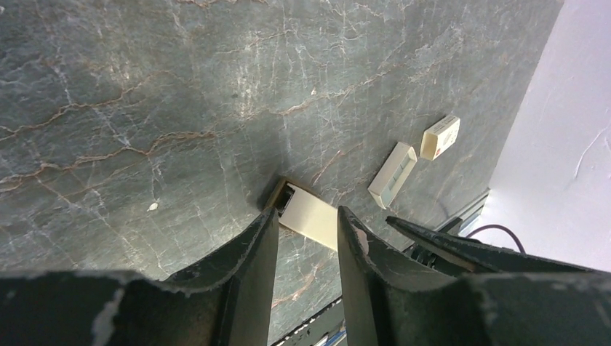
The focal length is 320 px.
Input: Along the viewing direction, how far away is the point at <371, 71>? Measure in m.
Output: Roughly 0.218 metres
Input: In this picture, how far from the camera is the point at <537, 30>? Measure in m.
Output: Roughly 0.504 metres
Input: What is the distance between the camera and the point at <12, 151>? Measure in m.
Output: Roughly 0.099 metres
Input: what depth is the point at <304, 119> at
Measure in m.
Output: Roughly 0.188 metres
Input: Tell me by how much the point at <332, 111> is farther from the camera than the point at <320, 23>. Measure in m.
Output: Roughly 0.036 metres
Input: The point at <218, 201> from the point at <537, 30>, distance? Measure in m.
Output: Roughly 0.597 metres
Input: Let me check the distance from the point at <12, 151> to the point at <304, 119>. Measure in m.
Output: Roughly 0.130 metres
